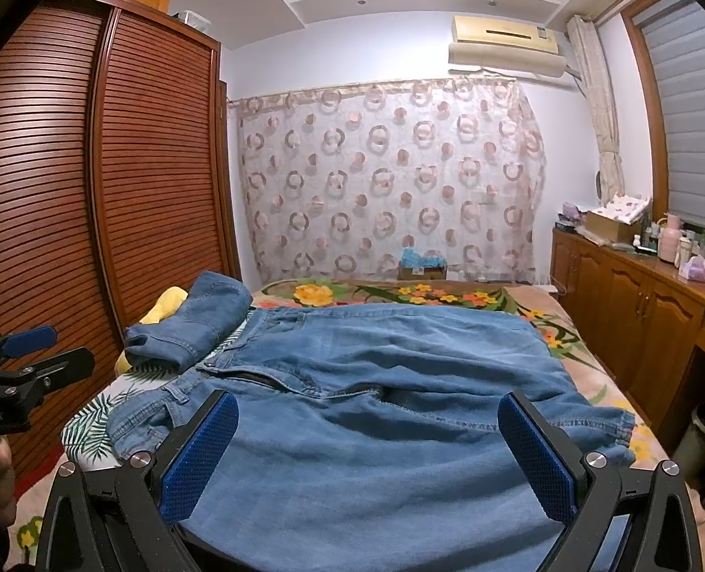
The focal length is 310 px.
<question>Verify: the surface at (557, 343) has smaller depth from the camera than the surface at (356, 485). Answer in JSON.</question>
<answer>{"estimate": false}</answer>
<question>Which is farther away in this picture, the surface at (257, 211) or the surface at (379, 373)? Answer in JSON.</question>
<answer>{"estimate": "surface at (257, 211)"}</answer>
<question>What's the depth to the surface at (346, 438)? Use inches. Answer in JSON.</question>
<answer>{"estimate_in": 11}</answer>
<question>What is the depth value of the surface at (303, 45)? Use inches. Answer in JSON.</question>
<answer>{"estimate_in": 74}</answer>
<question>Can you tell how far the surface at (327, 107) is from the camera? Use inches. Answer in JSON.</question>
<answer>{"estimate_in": 78}</answer>
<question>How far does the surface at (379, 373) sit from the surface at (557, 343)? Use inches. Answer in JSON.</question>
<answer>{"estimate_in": 32}</answer>
